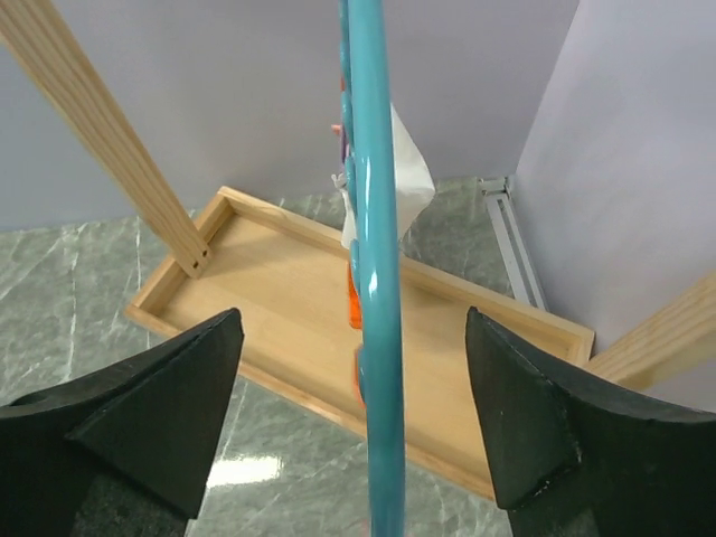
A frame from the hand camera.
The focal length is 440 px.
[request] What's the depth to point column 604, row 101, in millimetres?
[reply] Somewhere near 470 millimetres.
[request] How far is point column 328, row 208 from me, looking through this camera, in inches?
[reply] Approximately 28 inches.
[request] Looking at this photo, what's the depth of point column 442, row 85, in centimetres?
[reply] Roughly 58 centimetres.
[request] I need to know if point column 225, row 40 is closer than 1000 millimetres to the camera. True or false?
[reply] True.
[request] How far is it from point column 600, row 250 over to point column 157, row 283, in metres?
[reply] ~0.57 metres
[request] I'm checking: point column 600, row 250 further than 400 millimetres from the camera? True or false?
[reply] True.
